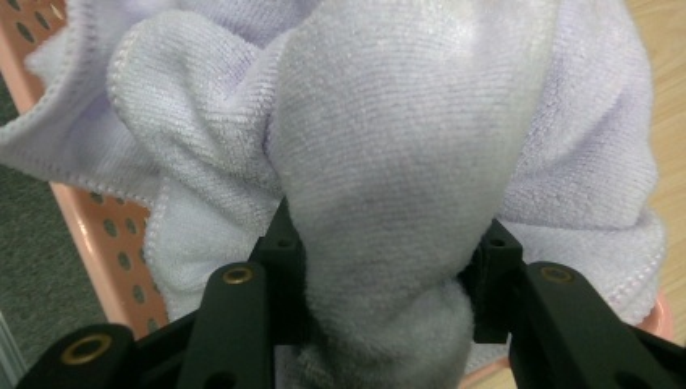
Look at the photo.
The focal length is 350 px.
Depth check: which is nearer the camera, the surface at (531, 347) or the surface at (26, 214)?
The surface at (531, 347).
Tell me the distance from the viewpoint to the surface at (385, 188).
68 mm.
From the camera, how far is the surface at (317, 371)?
81 mm.
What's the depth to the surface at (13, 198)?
762 mm.
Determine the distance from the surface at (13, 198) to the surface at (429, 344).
1009 mm.
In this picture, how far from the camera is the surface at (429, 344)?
75 mm.
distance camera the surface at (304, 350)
81 mm.
